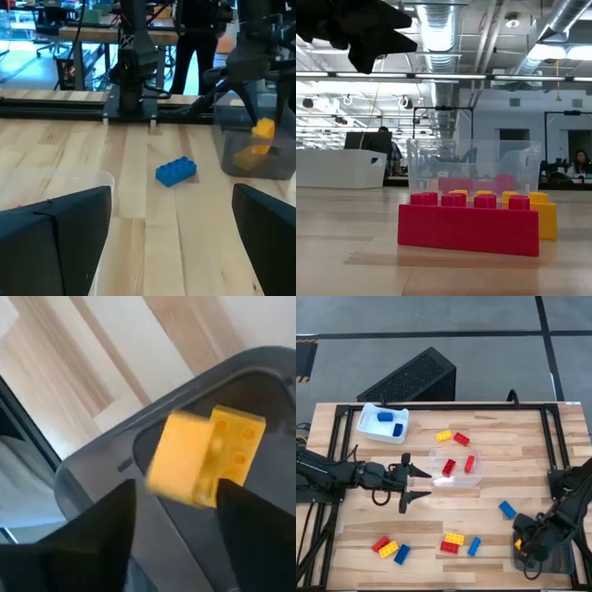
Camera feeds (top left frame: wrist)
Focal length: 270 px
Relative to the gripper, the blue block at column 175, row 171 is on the right.
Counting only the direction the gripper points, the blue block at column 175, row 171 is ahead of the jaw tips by 11.9 inches.
